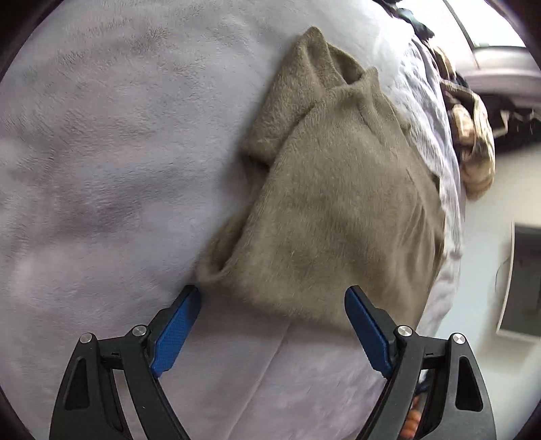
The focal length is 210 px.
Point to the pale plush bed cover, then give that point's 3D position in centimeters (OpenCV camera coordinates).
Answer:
(101, 169), at (-7.1, -2.5, 6.5)

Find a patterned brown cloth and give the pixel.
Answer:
[473, 146]

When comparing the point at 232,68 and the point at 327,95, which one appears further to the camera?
the point at 327,95

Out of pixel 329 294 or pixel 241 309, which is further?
pixel 329 294

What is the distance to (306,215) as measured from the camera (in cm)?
12.0

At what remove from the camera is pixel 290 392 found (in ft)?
0.446

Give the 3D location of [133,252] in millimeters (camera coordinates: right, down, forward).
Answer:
(-59, 10, 76)

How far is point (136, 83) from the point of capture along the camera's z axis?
67 mm

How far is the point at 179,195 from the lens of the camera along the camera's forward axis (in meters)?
0.090

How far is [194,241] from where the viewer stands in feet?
0.307

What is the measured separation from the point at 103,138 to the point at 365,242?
6.92 inches

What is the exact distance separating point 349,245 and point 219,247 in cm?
9.0

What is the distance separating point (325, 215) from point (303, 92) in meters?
0.083

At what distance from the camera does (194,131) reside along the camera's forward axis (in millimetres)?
91

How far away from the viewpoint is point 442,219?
296mm

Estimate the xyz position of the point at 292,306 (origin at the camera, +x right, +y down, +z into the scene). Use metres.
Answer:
(0.013, 0.046, 0.118)

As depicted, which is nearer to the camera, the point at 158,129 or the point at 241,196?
the point at 158,129

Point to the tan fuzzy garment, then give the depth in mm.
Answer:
(331, 203), 128 mm

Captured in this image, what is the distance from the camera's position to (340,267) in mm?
141
